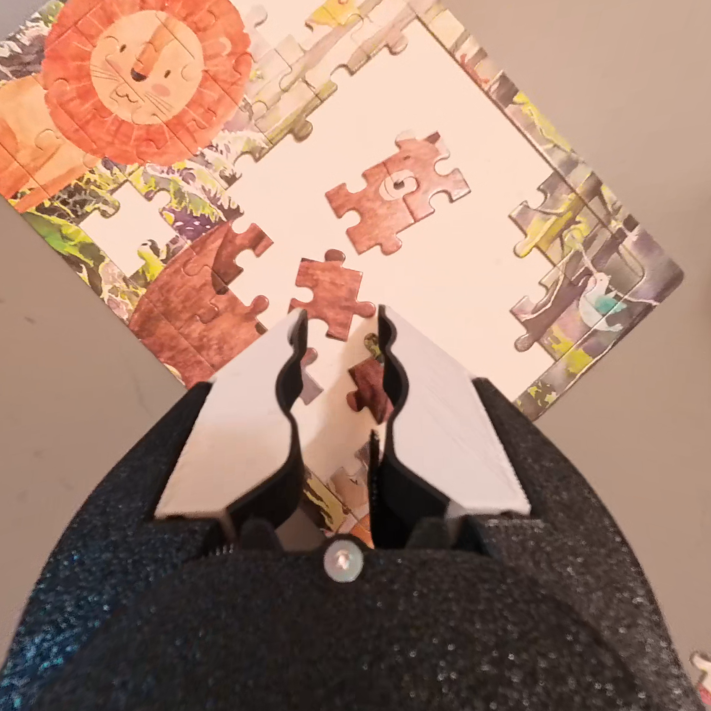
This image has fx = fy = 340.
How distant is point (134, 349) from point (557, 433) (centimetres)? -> approx 21.0 centimetres
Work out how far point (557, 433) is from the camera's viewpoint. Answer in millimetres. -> Point (557, 433) sits about 170 millimetres away.
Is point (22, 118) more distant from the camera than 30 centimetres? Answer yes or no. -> No.
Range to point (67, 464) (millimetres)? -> Depth: 159 millimetres.
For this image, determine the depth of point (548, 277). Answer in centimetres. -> It's about 16.7 centimetres away.
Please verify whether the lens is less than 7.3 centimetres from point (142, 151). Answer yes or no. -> No.
